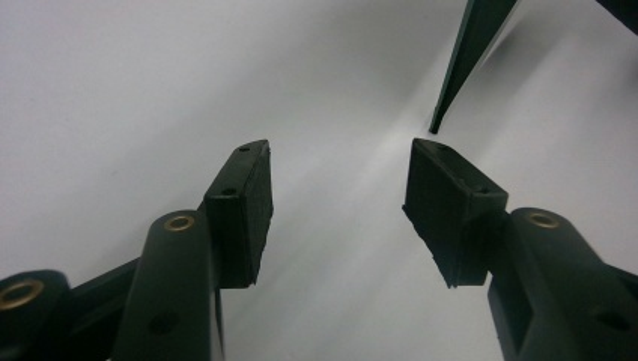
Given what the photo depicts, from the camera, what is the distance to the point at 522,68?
24.8cm

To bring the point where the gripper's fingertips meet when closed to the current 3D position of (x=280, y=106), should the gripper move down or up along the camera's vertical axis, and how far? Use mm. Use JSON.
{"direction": "up", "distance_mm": 38}

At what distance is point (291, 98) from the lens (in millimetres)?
188

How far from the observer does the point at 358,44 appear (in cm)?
21.9

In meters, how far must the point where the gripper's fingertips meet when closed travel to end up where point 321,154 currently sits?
0.071

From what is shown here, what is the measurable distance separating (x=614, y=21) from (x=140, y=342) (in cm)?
44.2

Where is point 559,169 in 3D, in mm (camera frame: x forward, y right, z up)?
(215, 159, 8)

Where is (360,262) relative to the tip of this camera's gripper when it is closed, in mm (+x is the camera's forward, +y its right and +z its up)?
(51, 15, -44)

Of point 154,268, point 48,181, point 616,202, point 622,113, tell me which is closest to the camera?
point 154,268

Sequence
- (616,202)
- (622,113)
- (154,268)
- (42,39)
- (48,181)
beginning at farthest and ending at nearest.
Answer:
1. (622,113)
2. (616,202)
3. (42,39)
4. (48,181)
5. (154,268)

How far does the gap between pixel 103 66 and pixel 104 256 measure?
0.329ft

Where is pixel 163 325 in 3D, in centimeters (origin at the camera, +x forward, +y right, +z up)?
(5.4, -2.6, -2.4)

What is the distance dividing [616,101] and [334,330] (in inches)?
11.42

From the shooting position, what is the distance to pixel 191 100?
173 mm

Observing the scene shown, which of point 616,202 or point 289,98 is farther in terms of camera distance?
point 616,202

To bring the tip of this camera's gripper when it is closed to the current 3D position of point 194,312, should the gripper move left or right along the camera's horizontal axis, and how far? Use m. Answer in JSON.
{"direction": "left", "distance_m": 0.026}

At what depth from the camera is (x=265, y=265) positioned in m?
0.148

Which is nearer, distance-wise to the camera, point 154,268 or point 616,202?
point 154,268

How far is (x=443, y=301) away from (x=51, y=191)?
186mm

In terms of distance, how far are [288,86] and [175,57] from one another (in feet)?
0.211

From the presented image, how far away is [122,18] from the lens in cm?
18.4

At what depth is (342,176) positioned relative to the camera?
17.5cm

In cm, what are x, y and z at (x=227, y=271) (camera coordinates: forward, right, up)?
(8.3, -2.3, -2.3)

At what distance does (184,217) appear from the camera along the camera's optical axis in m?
0.079

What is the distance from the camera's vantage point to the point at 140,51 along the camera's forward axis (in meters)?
0.178

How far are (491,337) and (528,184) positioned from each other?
9.9 cm

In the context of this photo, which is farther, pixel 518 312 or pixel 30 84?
pixel 30 84
